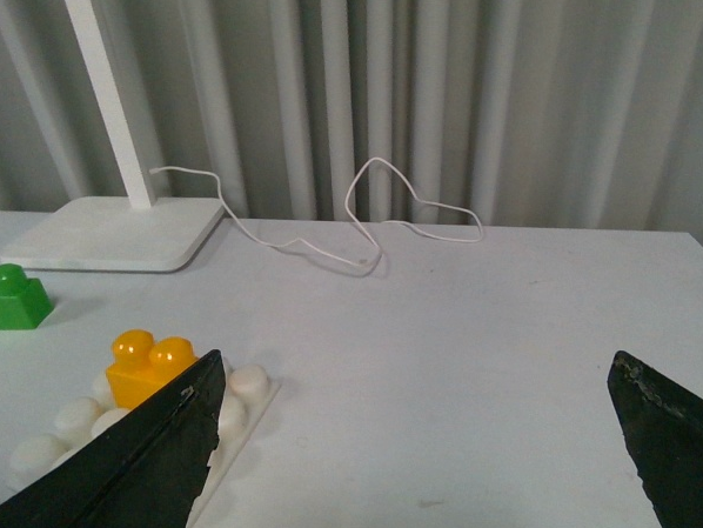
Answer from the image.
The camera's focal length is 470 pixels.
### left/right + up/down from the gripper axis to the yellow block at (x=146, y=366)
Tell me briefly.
Go 152mm left and 141mm down.

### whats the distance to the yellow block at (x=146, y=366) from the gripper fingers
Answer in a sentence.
Right now, the yellow block at (x=146, y=366) is 255mm from the gripper tips.

